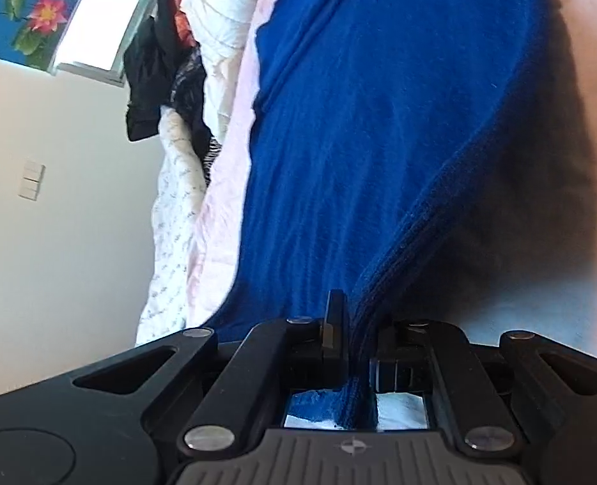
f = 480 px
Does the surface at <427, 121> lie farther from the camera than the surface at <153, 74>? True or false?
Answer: False.
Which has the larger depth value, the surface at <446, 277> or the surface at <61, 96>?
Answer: The surface at <61, 96>.
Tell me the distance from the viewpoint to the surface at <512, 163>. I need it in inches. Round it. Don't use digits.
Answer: Seven inches.
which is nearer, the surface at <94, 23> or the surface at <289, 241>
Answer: The surface at <289, 241>.
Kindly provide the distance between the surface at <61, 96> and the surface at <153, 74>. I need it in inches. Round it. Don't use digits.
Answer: Forty-six inches.
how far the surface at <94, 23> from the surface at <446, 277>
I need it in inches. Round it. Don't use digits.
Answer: Ninety-eight inches.
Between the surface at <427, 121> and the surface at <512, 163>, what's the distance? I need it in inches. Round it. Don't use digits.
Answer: Three inches.
